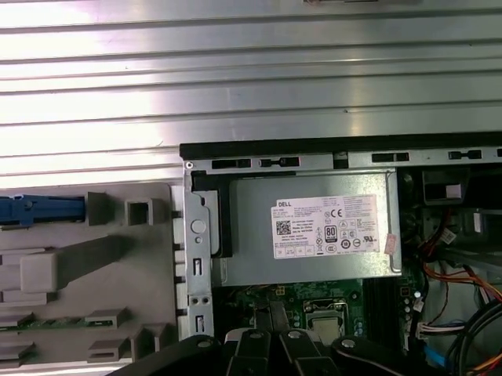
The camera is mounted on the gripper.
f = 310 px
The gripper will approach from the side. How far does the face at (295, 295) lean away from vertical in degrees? 88
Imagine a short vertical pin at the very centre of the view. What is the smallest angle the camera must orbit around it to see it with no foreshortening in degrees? 86
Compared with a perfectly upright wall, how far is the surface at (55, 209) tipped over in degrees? 0
